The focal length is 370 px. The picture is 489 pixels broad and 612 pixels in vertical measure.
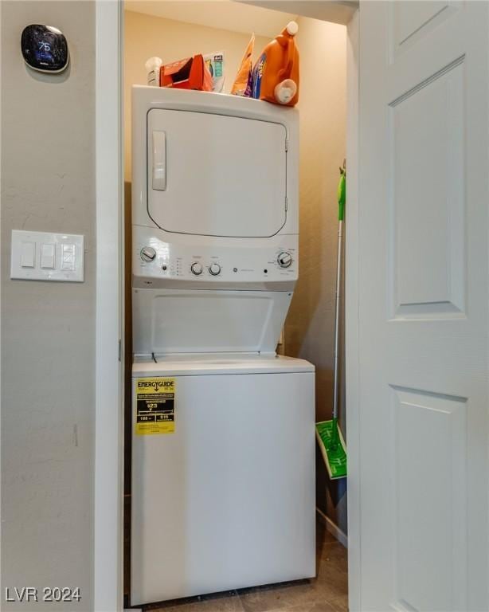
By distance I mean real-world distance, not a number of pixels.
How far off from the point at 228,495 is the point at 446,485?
0.78m

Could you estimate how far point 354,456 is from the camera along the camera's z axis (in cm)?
123

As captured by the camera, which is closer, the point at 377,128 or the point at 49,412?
the point at 49,412

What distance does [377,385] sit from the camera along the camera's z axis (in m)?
1.12

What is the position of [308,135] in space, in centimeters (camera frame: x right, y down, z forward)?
(38, -101, 216)

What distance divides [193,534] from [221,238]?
1.13m

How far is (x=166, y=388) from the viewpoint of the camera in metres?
1.33

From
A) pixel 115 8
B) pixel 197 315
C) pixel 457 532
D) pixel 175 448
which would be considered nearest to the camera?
pixel 457 532

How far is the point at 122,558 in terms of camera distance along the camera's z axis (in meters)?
1.03

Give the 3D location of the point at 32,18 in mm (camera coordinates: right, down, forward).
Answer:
(-531, -718, 919)

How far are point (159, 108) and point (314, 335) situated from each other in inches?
53.0

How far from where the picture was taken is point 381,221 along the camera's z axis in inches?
43.4

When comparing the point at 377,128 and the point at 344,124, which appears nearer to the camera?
the point at 377,128

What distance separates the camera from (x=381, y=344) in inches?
43.3

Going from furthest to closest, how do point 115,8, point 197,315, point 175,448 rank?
point 197,315 → point 175,448 → point 115,8

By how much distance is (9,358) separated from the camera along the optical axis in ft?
3.00

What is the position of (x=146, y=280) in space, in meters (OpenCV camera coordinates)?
(-0.39, -0.10, 1.47)

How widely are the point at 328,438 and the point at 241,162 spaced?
1279 mm

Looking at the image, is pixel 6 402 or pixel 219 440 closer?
pixel 6 402

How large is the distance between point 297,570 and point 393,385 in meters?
0.90

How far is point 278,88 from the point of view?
1.54 m

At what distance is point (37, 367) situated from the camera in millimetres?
935

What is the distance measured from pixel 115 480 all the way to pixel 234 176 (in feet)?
3.96
